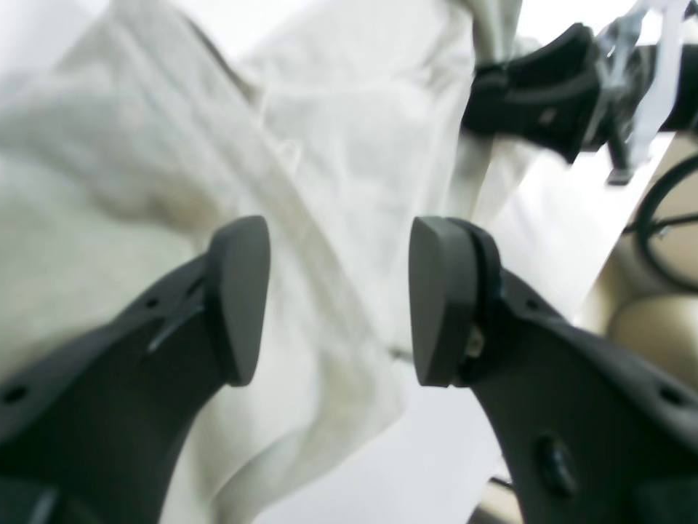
In the actual world, the spot at (160, 402) is how far from the shirt @ (95, 190), in cm? Return JSON. Answer: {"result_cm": 11.3}
Could you estimate how far the shirt @ (95, 190) is from the camera, in cm? Return JSON. Answer: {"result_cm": 15.2}
From this vantage point, how far off is the spot at (467, 466), in cm? Return JSON. Answer: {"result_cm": 24.1}
